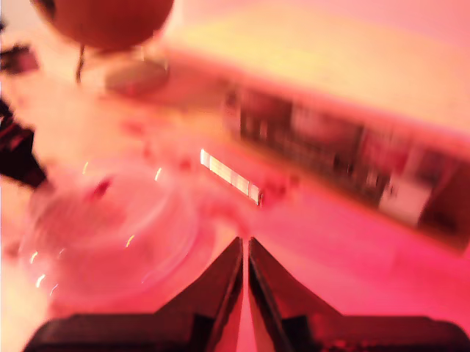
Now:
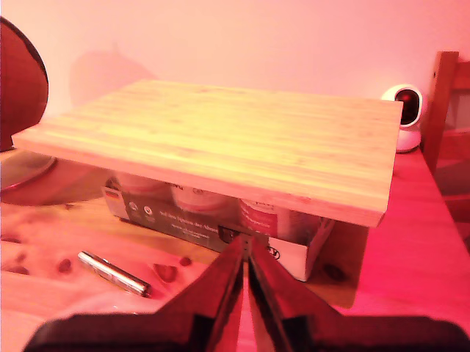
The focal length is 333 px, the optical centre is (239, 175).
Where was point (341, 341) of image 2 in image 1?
on the gripper
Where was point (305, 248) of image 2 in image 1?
[430, 191]
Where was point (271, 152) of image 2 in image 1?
[418, 87]
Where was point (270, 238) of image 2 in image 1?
[393, 174]
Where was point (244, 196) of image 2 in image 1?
[388, 126]
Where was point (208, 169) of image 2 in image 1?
[350, 94]
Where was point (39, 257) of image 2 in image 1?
[162, 153]
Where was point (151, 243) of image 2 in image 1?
[261, 161]
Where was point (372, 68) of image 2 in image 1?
out of view
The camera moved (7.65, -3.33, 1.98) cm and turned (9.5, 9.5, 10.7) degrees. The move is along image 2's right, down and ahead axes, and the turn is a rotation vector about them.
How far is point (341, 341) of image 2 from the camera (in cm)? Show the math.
In image 1: it moves with the camera, so can't triangulate
Depth by eye ~ 5.2 cm
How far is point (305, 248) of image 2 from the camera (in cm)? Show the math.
In image 1: (430, 191)
Lens distortion: small
Without the rotation = (430, 191) rotated by (-9.5, -9.5, -10.7) degrees = (369, 215)
Disparity in x = 369 - 305 = 64 px
Pixels from centre = 369 - 239 = 130 px
Depth = (focal length * move right - pixels from centre * move ahead) / disparity = (333 * 7.65 - 130 * 1.98) / 64 = (2547.45 - 257.4) / 64 = 2290.05 / 64 = 35.8 cm
